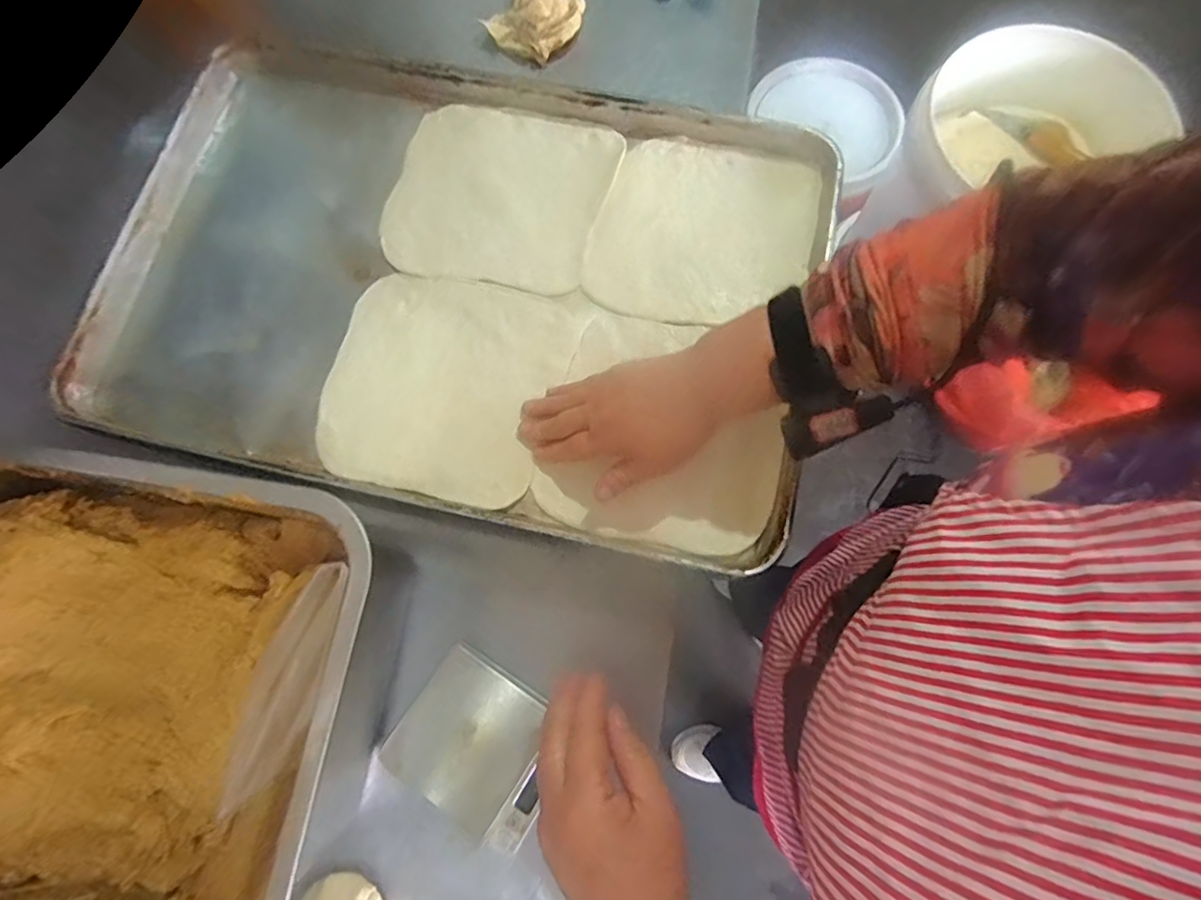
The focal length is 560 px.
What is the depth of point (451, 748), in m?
0.416
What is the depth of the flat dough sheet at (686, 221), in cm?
50.3
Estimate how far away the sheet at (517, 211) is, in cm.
51.7
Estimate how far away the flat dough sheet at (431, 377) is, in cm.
47.0
